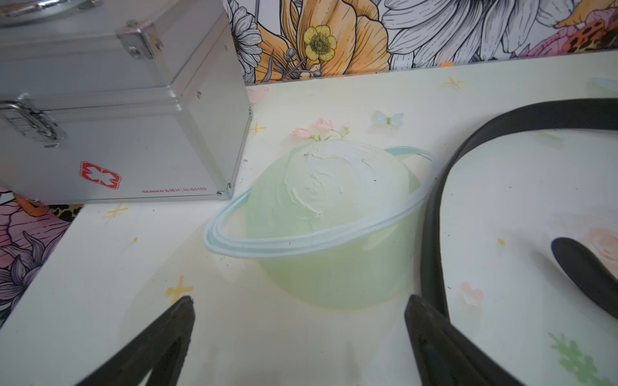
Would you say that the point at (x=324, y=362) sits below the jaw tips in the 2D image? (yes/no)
Yes.
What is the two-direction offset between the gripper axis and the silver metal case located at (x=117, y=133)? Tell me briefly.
143 mm left and 47 mm up should do it.
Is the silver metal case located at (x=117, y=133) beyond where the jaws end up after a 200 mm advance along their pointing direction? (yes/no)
no
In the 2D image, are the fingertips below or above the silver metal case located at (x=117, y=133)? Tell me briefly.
In the 2D image, the fingertips are below the silver metal case located at (x=117, y=133).
